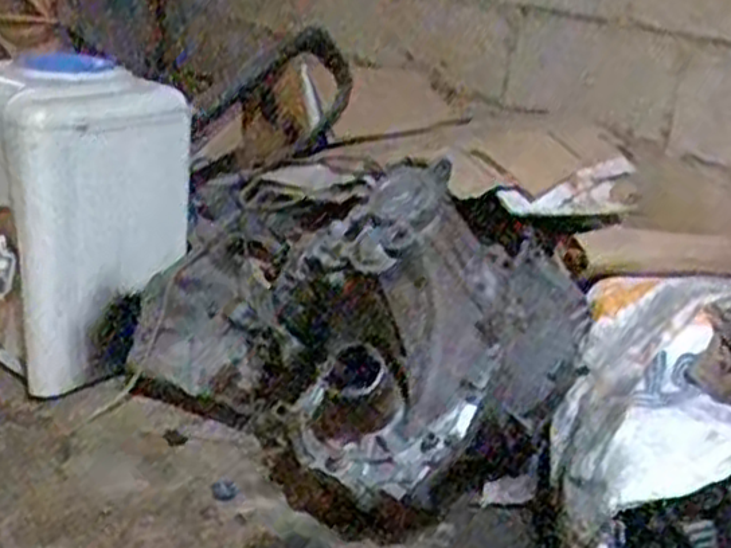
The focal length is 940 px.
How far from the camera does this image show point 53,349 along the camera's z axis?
143.1 centimetres

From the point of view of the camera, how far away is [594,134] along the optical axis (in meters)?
1.62

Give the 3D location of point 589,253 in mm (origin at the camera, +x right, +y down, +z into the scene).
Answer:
(331, -31, 1407)

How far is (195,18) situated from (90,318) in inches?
44.29

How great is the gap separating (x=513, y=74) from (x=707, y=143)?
1.495 ft

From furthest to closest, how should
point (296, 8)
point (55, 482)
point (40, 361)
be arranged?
point (296, 8) > point (40, 361) > point (55, 482)

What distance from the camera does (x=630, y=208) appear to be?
165.6 cm

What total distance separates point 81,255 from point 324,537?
56.1 cm

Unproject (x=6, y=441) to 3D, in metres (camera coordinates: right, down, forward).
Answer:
(-0.530, 0.247, 1.356)

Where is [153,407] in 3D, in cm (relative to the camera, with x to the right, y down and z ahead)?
(-33.0, 20.8, 144.5)

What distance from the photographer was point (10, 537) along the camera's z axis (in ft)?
3.88

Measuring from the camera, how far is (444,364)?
1.16 metres

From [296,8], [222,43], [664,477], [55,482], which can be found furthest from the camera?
[222,43]

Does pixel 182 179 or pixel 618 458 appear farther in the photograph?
pixel 182 179

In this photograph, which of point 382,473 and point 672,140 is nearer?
point 382,473

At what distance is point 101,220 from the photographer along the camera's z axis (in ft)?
4.60

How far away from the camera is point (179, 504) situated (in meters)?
1.29

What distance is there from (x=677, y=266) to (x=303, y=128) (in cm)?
63.7

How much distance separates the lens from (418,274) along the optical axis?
1.14m

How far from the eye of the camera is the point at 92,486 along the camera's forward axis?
1297mm

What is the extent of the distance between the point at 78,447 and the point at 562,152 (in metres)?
0.98

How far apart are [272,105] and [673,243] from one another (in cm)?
69.7

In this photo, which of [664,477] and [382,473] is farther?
[382,473]
